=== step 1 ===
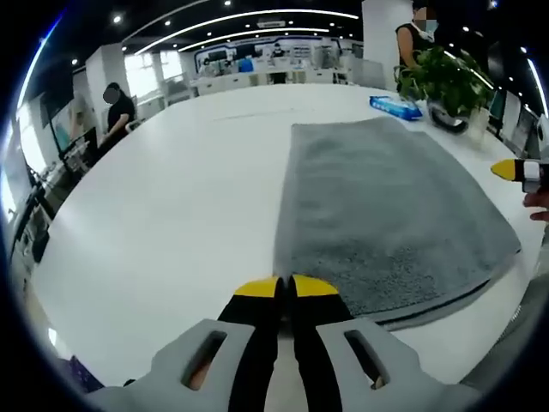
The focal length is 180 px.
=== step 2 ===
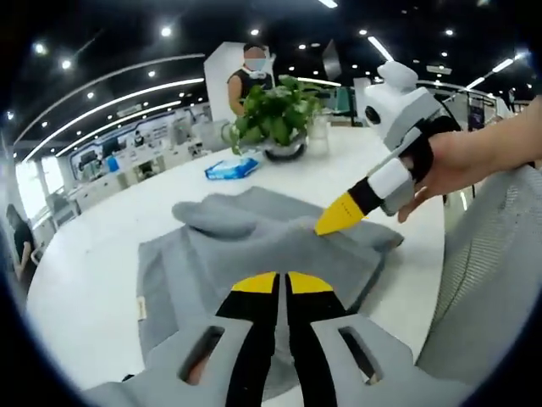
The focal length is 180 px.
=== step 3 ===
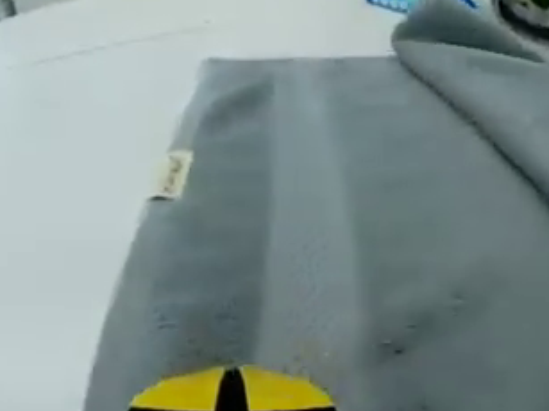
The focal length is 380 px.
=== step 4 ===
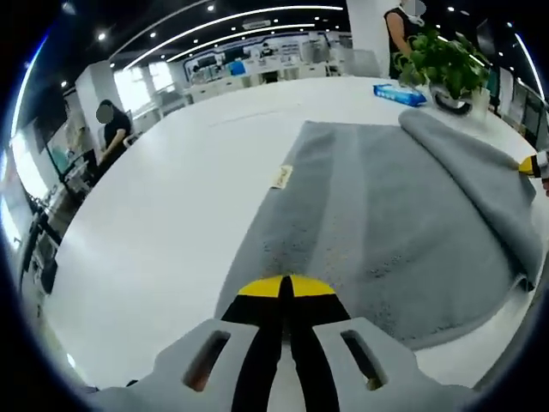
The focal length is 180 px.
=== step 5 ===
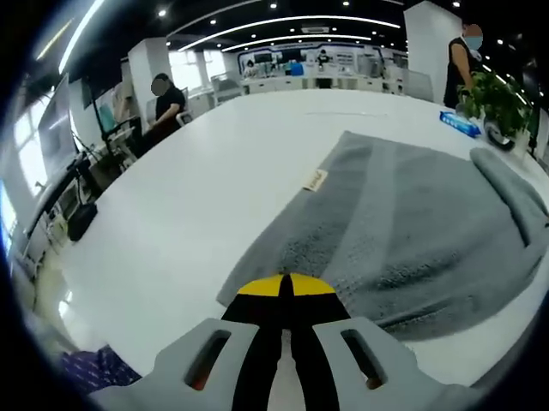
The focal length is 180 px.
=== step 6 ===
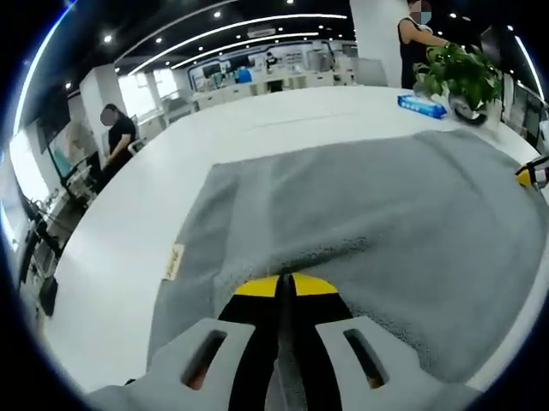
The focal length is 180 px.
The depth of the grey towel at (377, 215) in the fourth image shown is 5.7 inches.
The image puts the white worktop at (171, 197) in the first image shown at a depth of 8.4 inches.
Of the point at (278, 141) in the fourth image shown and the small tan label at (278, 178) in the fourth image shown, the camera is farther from the point at (278, 141) in the fourth image shown.
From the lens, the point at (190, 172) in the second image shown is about 29.4 inches away.
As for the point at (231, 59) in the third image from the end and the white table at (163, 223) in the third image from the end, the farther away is the point at (231, 59) in the third image from the end.
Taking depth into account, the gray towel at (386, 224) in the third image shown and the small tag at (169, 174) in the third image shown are 4.8 inches apart.
